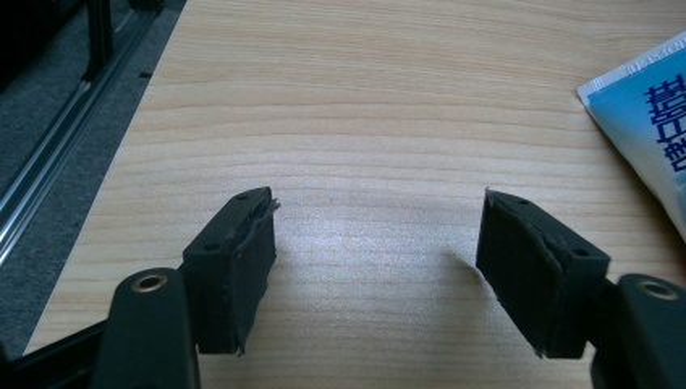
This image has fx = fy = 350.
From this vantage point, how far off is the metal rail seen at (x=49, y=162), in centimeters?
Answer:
Maybe 90.6 cm.
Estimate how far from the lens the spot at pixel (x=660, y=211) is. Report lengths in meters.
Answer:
Roughly 0.123 m from the viewpoint.
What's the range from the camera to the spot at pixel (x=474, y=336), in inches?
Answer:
The spot at pixel (x=474, y=336) sits about 3.9 in away.
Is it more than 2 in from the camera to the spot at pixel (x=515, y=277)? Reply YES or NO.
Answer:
YES.
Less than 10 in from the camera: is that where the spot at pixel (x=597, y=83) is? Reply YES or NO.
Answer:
YES.
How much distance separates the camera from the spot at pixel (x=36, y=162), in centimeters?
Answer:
Looks like 90.3 cm.
